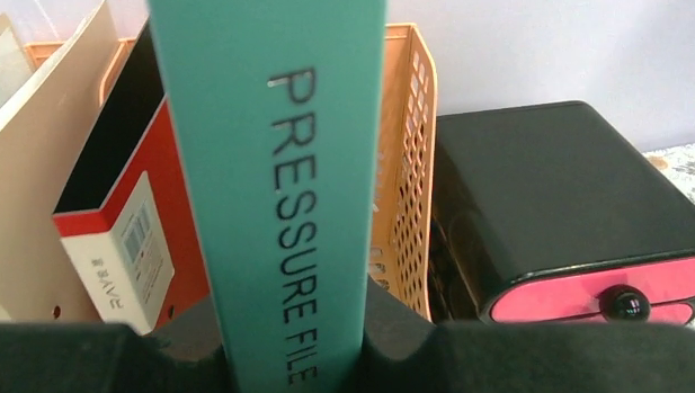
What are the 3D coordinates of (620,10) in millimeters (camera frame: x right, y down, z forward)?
(300, -206, 550)

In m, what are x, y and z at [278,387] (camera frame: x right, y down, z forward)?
(-0.012, 0.032, 0.080)

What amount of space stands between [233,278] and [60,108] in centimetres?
27.8

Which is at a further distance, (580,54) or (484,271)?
(580,54)

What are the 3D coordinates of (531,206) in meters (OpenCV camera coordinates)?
(0.138, 0.007, 0.376)

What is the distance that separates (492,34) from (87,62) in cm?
39.7

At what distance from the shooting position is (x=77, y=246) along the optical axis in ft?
0.641

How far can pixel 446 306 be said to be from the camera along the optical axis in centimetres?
41.2

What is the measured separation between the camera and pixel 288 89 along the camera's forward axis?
5.0 centimetres

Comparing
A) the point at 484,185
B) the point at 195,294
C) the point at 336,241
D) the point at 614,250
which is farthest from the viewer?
the point at 484,185

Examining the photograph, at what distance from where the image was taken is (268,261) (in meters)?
0.063

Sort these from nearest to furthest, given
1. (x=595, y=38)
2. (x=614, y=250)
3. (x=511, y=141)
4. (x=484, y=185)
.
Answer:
(x=614, y=250)
(x=484, y=185)
(x=511, y=141)
(x=595, y=38)

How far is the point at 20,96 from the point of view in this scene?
0.256 m

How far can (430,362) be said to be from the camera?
0.038m

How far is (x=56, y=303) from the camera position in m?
0.268

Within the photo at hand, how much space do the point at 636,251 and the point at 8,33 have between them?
0.481 meters

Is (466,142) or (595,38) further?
(595,38)

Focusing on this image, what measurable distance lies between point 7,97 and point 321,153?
0.365 m

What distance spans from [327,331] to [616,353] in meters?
0.048

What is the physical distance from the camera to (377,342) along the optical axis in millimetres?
77

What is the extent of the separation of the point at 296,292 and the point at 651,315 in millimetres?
414

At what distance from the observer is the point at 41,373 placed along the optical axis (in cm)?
3.1
